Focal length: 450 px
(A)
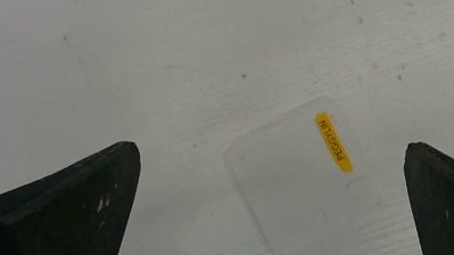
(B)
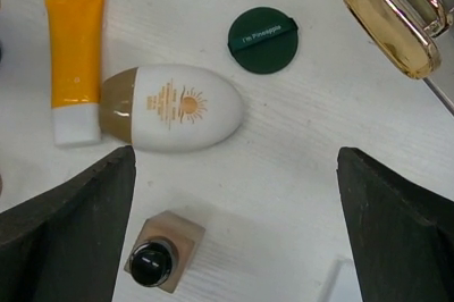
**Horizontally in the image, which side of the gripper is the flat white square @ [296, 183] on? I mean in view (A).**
Right.

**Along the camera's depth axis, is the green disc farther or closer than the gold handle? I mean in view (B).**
Farther.

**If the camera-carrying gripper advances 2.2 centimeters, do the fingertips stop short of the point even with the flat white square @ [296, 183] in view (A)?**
Yep.

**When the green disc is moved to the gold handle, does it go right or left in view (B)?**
Right.

